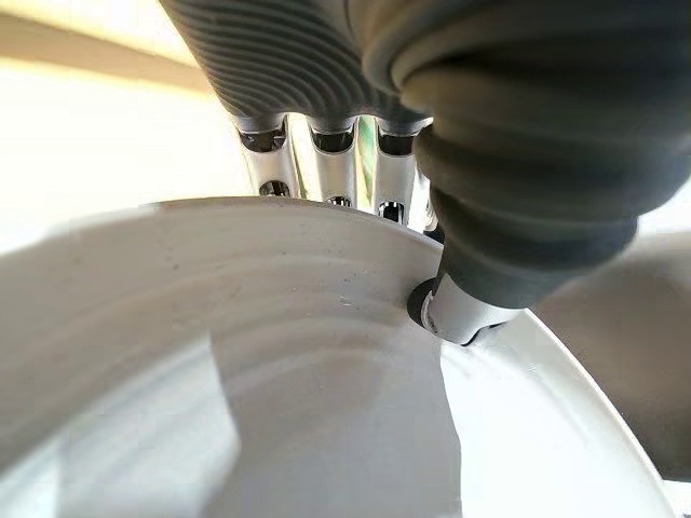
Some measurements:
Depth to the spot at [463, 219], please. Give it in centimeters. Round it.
Measured from the camera, the spot at [463, 219] is 7 cm away.
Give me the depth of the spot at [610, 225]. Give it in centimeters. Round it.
The camera is separated from the spot at [610, 225] by 6 cm.
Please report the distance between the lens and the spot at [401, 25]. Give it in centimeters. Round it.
From the viewpoint of this photo, the spot at [401, 25] is 5 cm away.
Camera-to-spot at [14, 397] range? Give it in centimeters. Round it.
The distance from the camera to the spot at [14, 397] is 7 cm.
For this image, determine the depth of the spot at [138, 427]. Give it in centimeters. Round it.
In camera coordinates, the spot at [138, 427] has a depth of 9 cm.
